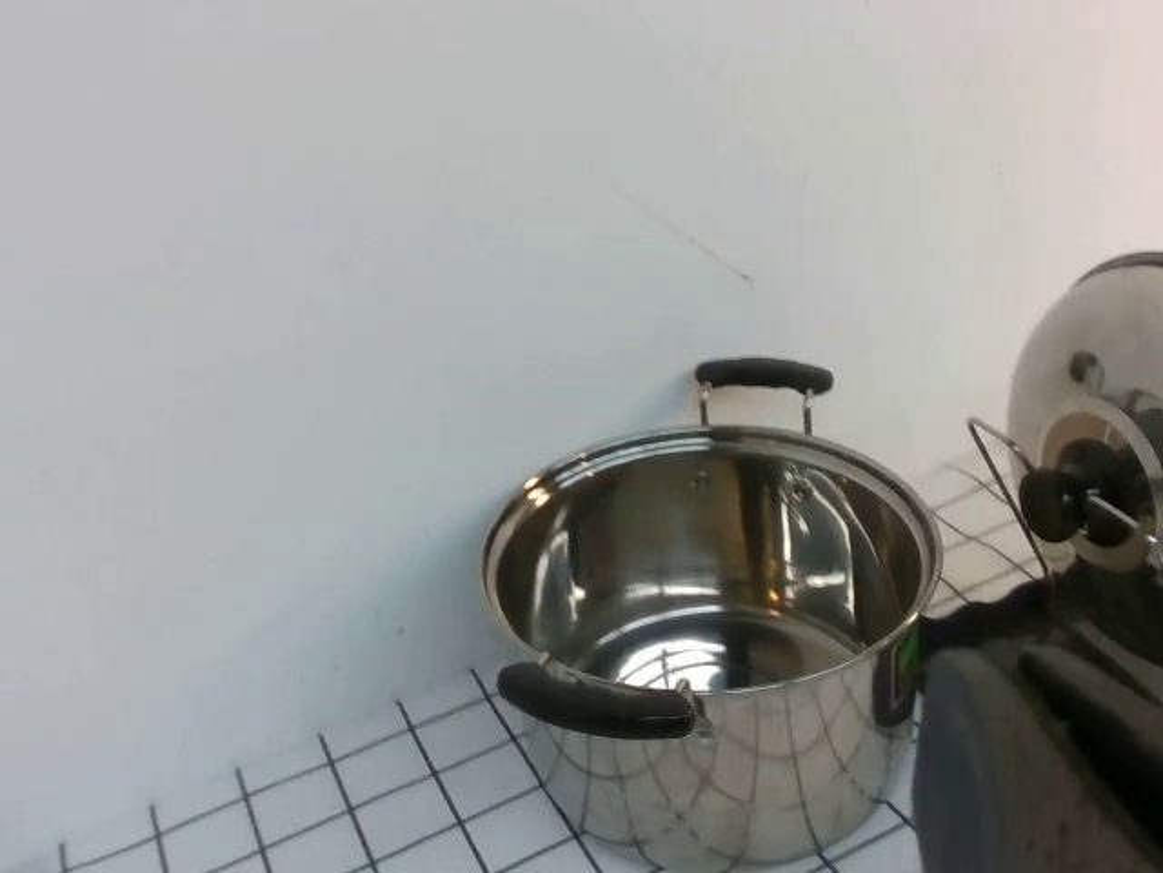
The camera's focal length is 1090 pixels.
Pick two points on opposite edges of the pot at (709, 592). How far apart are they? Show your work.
True size ≈ 24.9 cm
Edges: (531, 760), (921, 502)
Apparent size = sqrt((921 - 531)^2 + (760 - 502)^2) = 468 px
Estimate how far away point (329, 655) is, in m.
0.651
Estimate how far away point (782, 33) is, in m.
0.609
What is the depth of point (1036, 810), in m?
0.077
